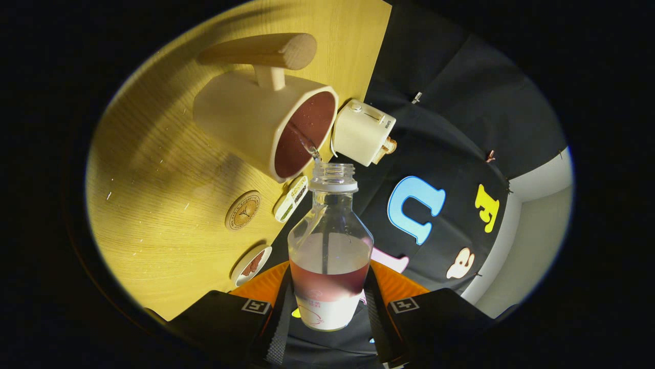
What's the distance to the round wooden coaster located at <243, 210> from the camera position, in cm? The round wooden coaster located at <243, 210> sits about 27 cm away.
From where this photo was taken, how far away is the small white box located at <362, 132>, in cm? It's roughly 43 cm from the lens.
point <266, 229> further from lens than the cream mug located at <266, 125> yes
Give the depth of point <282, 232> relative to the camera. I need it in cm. 68 cm from the camera.
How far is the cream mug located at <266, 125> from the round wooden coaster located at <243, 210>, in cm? Close to 24 cm.
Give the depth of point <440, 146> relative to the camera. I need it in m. 0.85 m, roughly.
